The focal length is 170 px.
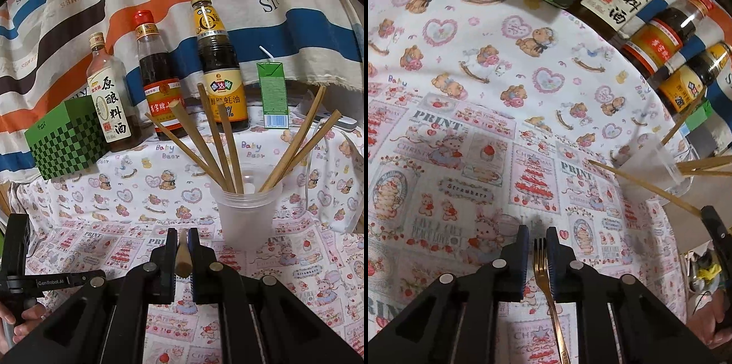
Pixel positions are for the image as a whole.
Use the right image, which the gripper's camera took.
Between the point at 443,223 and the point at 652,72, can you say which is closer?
the point at 443,223

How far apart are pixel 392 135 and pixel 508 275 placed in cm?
14.5

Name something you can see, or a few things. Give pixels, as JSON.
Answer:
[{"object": "gold fork", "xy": [546, 282]}]

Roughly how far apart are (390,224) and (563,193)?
162 millimetres

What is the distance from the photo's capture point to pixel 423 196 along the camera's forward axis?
9.6 centimetres

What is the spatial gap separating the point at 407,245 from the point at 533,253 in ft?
0.299

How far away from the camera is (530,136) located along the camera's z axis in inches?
7.98

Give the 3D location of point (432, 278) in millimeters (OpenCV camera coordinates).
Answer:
(-69, 58, 73)

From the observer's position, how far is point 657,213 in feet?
1.071

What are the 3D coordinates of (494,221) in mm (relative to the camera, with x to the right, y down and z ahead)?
(-41, 29, 121)

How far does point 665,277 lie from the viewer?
232 mm

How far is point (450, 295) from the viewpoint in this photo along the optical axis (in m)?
0.049

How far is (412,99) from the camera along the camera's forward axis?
0.407ft

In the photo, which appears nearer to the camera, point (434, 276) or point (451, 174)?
point (434, 276)

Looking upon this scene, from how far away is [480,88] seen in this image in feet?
0.535

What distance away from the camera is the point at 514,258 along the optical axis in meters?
0.081

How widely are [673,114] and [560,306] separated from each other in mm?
341

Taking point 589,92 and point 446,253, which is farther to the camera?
point 589,92
